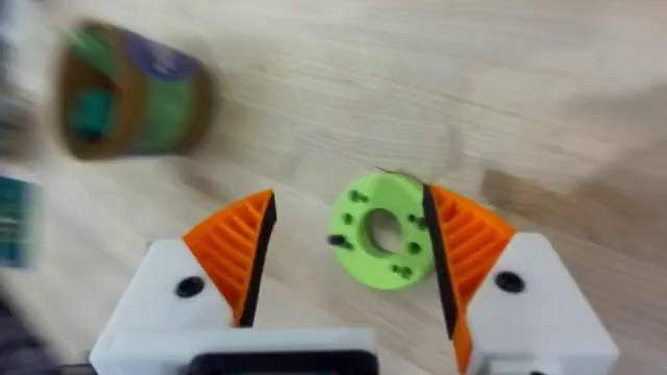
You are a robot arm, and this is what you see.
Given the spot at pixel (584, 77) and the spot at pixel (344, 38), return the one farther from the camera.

spot at pixel (344, 38)

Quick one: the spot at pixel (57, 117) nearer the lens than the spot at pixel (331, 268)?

no

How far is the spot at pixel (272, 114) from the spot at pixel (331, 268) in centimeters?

15.7

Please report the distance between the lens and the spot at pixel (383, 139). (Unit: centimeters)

30.4

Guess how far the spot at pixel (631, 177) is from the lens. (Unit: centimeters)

21.8

